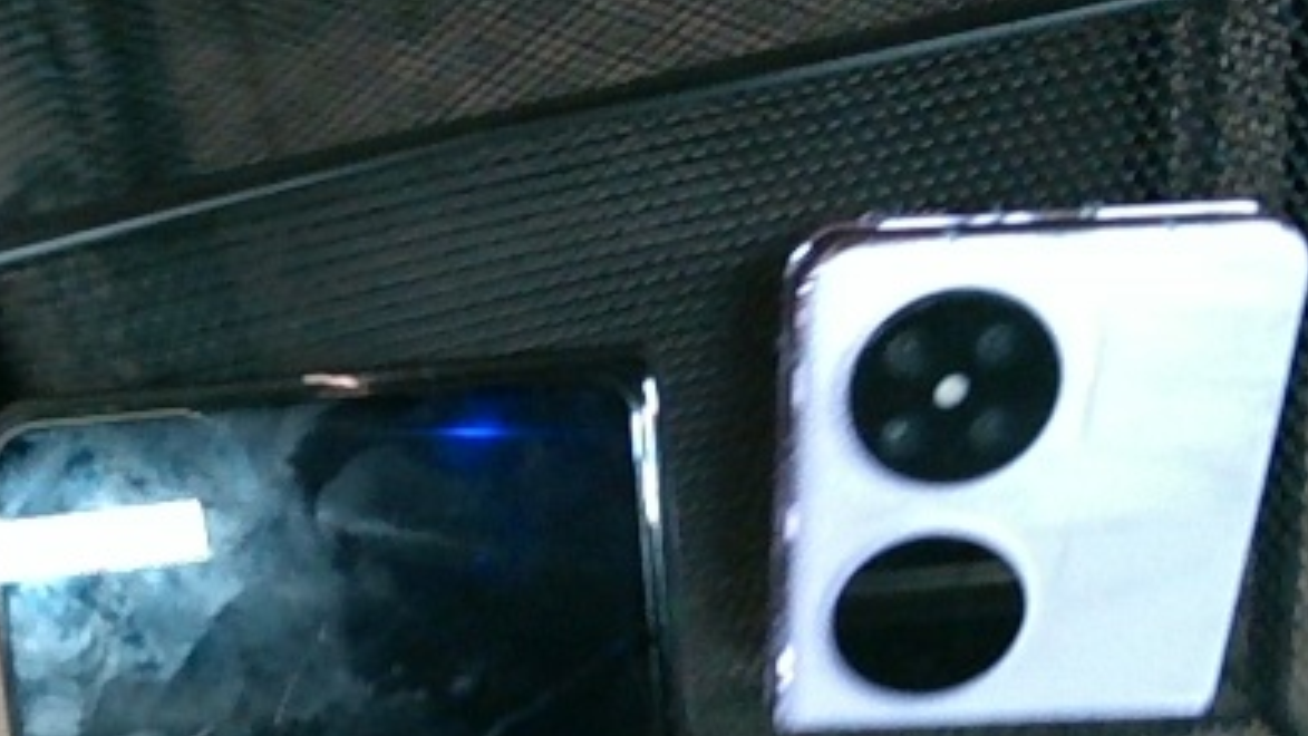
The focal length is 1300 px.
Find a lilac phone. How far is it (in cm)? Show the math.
Position in the image: (1035, 470)
Opposite edges: (777, 476), (1268, 459)
Size in pixels = sqrt((1268 - 777)**2 + (476 - 459)**2) = 491 px
Physical size ~ 7.7 cm
Distance from the camera = focal length * physical size / size in pixels = 1300 * 7.7 / 491 = 20.4 cm
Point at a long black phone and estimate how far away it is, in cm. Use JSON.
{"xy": [332, 707], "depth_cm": 14.0}
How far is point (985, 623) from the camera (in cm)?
21.2
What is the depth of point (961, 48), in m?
0.158
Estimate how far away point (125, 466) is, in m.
0.139
